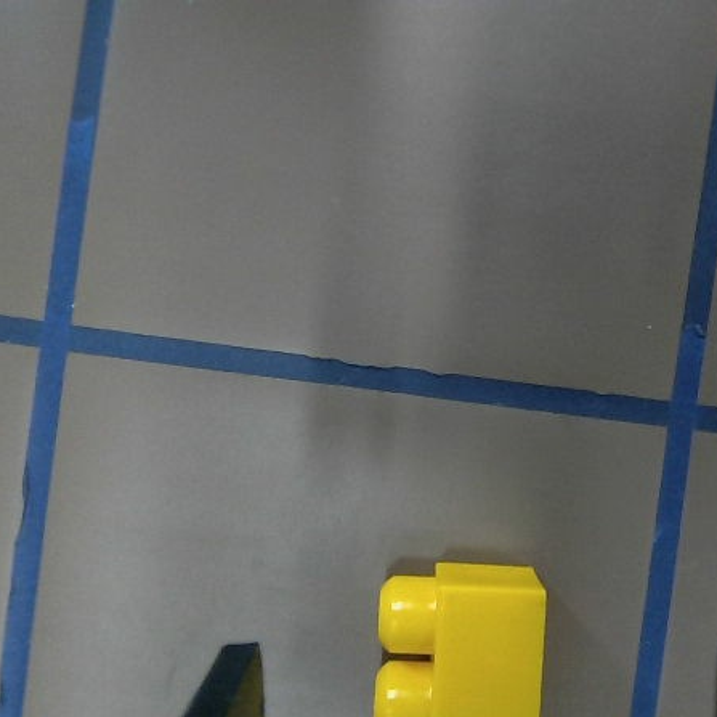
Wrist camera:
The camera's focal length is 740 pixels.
(1) Quick one: gripper-relative move to the yellow block, all three components in cm? Roughly is fine.
Solution: About 0 centimeters to the left, 6 centimeters down and 9 centimeters forward.
